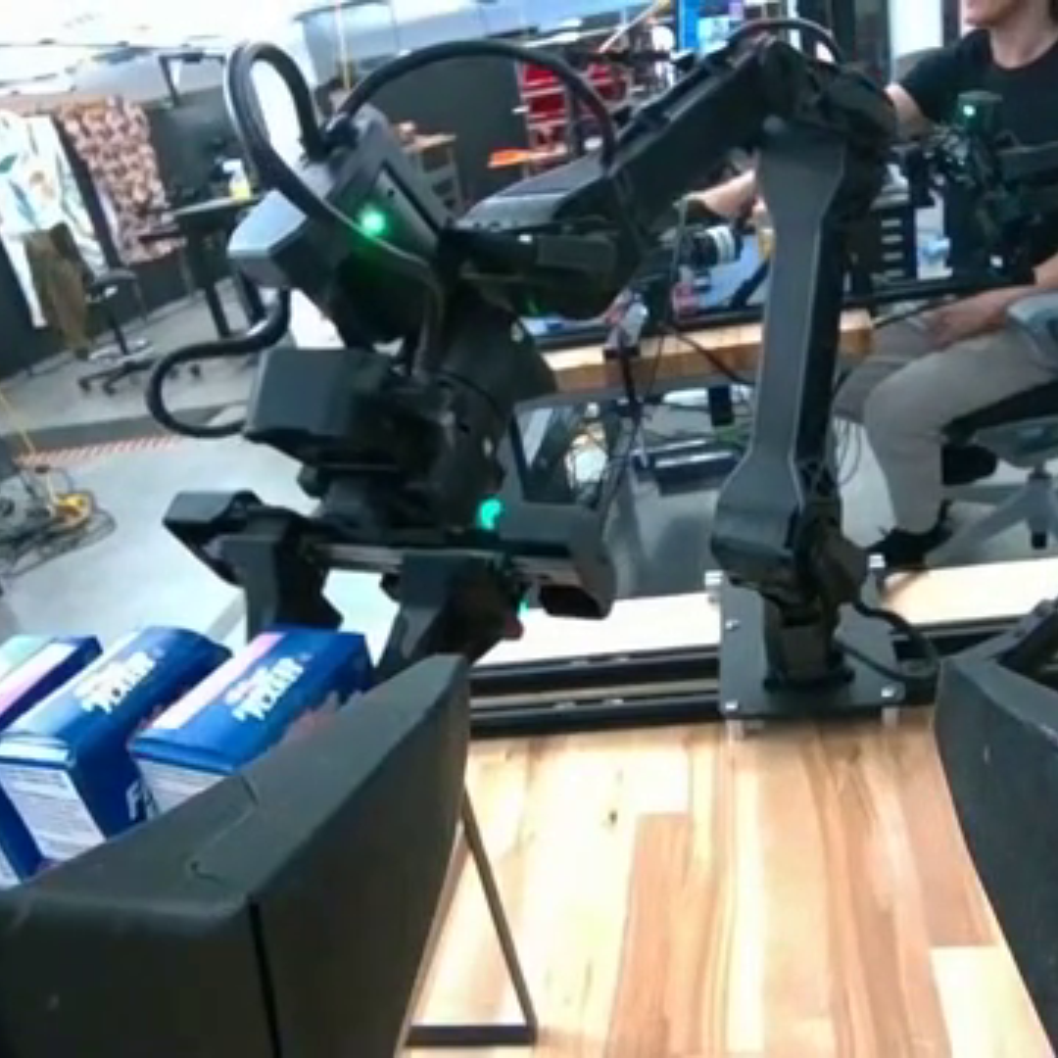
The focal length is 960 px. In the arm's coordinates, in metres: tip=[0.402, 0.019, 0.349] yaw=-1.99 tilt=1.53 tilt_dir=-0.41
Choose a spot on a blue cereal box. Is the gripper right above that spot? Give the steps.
Blue cereal box: at (286, 680)
Where the gripper would land: below the image
Error right in the image ~ -0.142 m
Error up in the image ~ 0.180 m
Image right, in the arm's axes = (cos(yaw), sin(yaw)) = (cos(-1.99), sin(-1.99)) = (-0.407, -0.913)
Image up, in the arm's axes = (-sin(yaw), cos(yaw)) = (0.913, -0.407)
Move = error right * image right + error up * image up = -0.142 * (-0.407, -0.913) + 0.180 * (0.913, -0.407) = (0.222, 0.056) m
New position = tip + move = (0.402, 0.019) + (0.222, 0.056) = (0.624, 0.075) m
Length of the move = sqrt(0.222**2 + 0.056**2) = 0.229 m
Lined up (within 0.02 m)? 0.229 >= 0.02, so no
